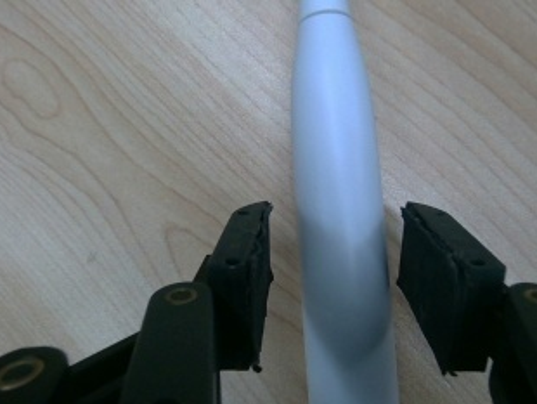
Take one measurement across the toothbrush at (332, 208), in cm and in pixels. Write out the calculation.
Real size ≈ 2.0 cm
Opposite edges: (298, 211), (381, 205)
Size in pixels = √((381 - 298)² + (211 - 205)²) = 83 px
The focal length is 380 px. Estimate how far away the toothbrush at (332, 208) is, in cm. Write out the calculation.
Distance from the camera = focal length · real size / size in pixels = 380 · 2.0 / 83 = 9.2 cm
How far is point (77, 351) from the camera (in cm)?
12.1
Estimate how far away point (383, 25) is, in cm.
12.1
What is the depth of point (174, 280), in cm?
12.1
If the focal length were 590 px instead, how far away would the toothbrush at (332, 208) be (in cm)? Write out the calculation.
Distance from the camera = focal length · real size / size in pixels = 590 · 2.0 / 83 = 14.2 cm
